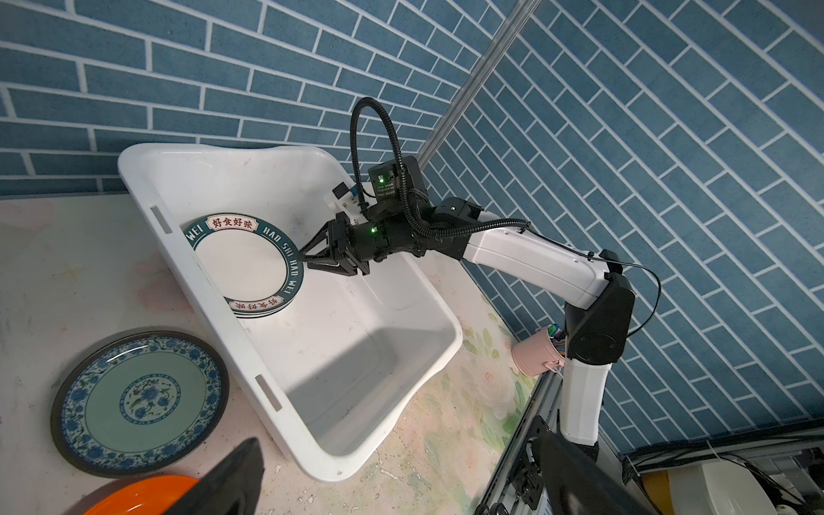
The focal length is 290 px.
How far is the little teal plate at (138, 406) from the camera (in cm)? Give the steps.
Physical span ≈ 14.6 cm
Edge pixels: (109, 344), (169, 463)
Apparent span = sqrt((169 - 109)^2 + (463 - 344)^2) = 133 px
Distance from the camera = focal length * physical span / apparent span = 290 * 14.6 / 133 = 31.8 cm
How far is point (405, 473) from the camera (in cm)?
45.7
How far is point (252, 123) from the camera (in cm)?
50.9
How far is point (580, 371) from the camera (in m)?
0.399
